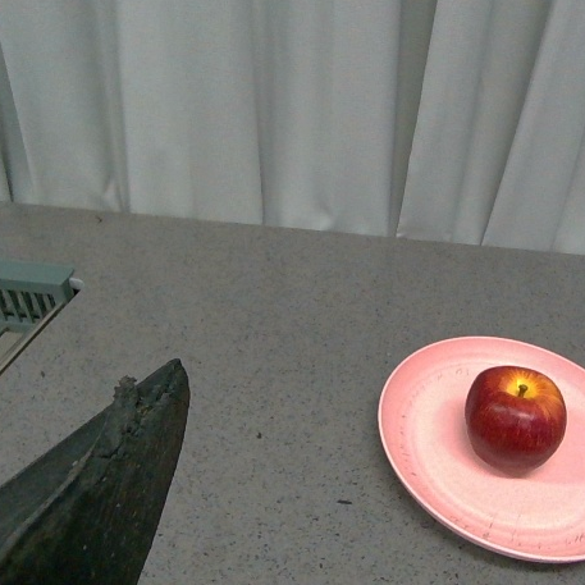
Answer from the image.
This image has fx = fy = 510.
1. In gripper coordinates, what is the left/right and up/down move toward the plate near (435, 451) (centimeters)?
6.3 centimeters to the right; 27.2 centimeters down
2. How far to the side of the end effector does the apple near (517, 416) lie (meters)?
0.116 meters to the right
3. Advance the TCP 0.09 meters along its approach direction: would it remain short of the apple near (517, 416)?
Yes
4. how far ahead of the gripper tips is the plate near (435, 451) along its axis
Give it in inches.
About 8.9 inches
